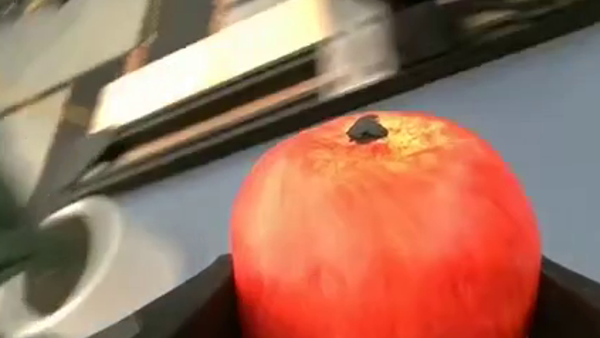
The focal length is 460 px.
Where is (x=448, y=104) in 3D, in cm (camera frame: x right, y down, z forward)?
(10.9, -4.7, 32.9)

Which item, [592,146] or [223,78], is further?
[223,78]

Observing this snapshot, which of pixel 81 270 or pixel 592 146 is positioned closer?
pixel 592 146

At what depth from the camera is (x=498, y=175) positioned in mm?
86

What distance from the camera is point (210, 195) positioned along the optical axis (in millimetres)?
408

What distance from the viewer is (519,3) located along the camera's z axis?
0.320 m

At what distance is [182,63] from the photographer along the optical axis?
545 millimetres

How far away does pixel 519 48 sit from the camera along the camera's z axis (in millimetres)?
319

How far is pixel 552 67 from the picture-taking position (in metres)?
0.299

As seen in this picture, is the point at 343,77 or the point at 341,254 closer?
the point at 341,254

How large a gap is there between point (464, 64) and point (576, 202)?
135mm

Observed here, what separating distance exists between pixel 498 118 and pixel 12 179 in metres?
0.292

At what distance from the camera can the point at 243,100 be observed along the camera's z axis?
0.433m

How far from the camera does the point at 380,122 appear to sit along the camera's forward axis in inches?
3.94

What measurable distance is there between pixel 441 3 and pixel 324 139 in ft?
0.876

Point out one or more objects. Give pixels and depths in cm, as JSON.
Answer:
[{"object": "red apple", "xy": [386, 271], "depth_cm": 7.4}]

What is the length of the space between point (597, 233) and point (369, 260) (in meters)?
0.217

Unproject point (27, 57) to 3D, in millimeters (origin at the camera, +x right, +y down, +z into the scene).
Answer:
(-1654, -676, 3024)
